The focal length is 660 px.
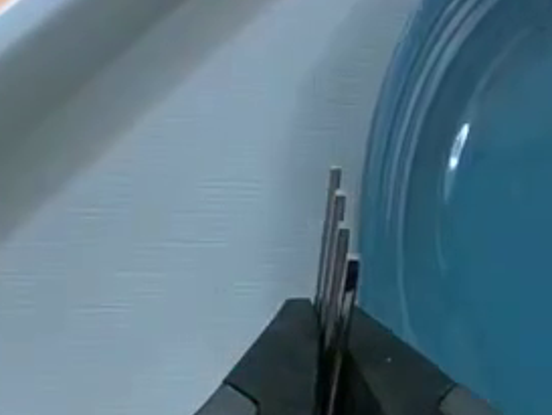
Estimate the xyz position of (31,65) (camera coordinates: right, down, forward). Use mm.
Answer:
(-61, -35, 162)

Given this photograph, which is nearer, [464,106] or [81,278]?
[81,278]

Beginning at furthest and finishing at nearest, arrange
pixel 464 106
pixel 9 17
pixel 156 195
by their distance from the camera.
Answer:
pixel 464 106, pixel 156 195, pixel 9 17

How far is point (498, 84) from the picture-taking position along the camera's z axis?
0.204 metres

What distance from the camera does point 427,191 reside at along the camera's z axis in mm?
196

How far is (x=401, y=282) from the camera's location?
0.622 feet

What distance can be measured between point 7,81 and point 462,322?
0.144m

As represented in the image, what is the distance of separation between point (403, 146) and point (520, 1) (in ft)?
0.202

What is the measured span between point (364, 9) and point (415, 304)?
0.090m

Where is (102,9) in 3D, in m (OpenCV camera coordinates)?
(-0.045, -0.051, 0.168)

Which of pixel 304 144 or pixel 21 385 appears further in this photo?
pixel 304 144

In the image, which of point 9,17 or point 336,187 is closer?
point 9,17

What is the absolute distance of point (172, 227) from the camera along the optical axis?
18.0 cm

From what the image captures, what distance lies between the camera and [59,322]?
0.169 meters

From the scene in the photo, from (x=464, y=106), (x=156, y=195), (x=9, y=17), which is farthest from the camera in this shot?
(x=464, y=106)

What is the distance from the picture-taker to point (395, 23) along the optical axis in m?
0.202

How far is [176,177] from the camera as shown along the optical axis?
18.0 cm

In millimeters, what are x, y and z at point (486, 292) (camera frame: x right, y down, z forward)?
(65, 26, 203)

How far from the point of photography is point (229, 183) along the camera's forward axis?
18.5cm

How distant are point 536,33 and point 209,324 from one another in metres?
0.136

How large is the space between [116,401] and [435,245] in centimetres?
10.2

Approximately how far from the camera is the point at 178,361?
0.587 ft

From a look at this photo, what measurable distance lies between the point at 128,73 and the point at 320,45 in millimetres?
57
